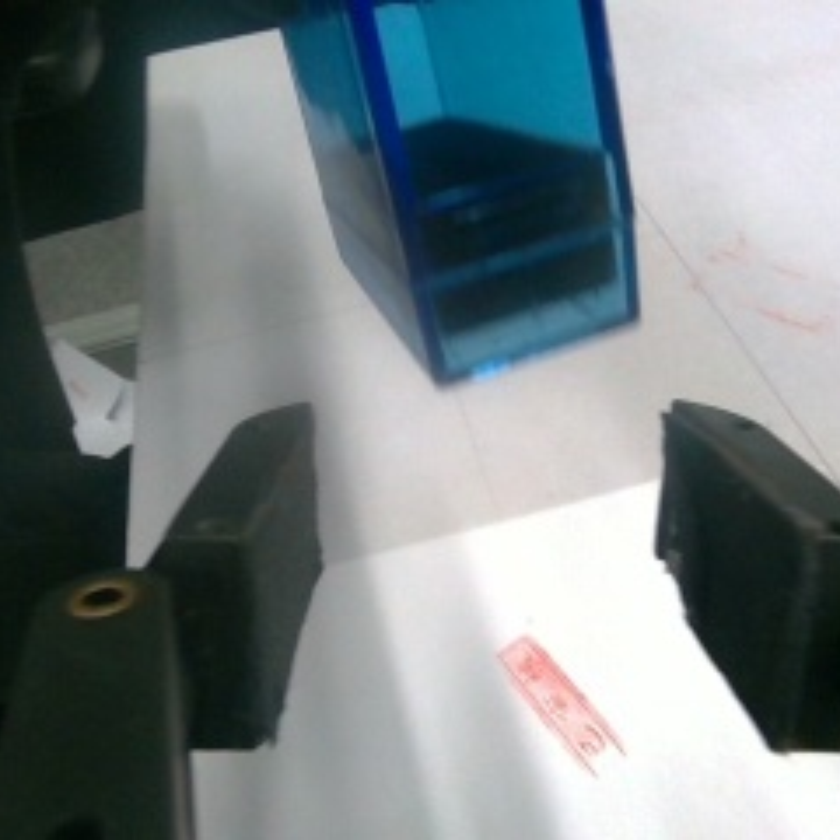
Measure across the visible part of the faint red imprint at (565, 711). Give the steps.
Real size ~ 3.3 cm
Edge pixels: (508, 644), (603, 755)
Size in pixels = sqrt((603 - 508)**2 + (755 - 644)**2) = 146 px
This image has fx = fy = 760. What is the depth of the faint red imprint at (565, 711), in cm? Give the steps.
Depth = focal length * real size / size in pixels = 760 * 3.3 / 146 = 17.2 cm
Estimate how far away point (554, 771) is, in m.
0.17
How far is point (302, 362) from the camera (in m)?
0.26
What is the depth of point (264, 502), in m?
0.08
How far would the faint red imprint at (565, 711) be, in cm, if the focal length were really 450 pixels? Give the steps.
Depth = focal length * real size / size in pixels = 450 * 3.3 / 146 = 10.2 cm
